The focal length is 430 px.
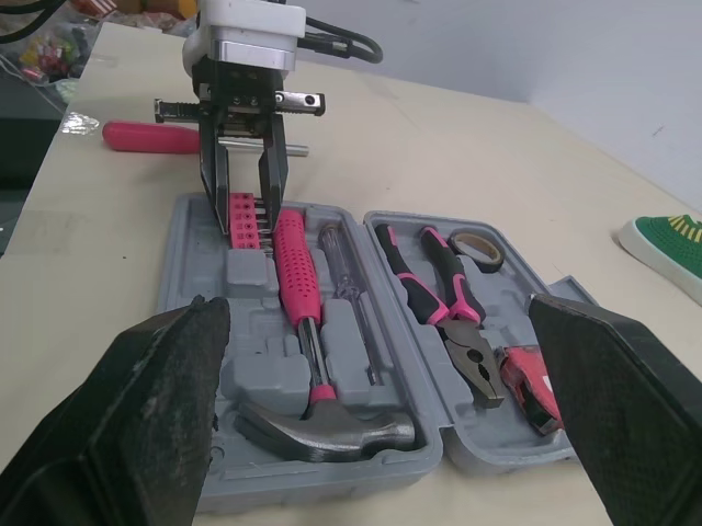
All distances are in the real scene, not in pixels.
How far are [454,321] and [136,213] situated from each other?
20.6 centimetres

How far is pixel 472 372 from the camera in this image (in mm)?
217

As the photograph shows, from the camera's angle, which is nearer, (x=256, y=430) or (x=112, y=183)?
(x=256, y=430)

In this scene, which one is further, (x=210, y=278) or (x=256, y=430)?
(x=210, y=278)

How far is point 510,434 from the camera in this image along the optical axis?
20.8 cm

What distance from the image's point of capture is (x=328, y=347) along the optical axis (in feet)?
0.684

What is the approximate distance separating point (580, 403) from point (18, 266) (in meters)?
0.259

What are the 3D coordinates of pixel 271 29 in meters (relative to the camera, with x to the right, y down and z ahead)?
(-0.037, -0.107, 0.198)

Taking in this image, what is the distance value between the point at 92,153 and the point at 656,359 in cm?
36.4

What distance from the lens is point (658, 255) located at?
42.4 centimetres

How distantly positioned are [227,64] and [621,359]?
22.9 centimetres

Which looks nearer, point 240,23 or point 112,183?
point 240,23

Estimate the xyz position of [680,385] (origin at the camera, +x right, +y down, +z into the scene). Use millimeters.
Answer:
(46, 17, 60)

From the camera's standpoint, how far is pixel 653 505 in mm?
61

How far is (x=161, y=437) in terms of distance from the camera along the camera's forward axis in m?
0.063

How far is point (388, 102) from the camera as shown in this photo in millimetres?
643

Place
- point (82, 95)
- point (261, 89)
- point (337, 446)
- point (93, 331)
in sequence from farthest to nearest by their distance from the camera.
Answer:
1. point (82, 95)
2. point (261, 89)
3. point (93, 331)
4. point (337, 446)

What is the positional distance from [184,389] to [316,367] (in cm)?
13.0

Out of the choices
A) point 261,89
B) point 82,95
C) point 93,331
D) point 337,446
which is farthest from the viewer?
point 82,95

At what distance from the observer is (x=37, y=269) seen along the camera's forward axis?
0.225 m

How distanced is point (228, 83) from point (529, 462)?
0.242 m

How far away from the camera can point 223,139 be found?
0.289 m

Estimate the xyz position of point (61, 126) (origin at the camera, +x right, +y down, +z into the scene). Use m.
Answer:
(-0.233, -0.111, 0.349)
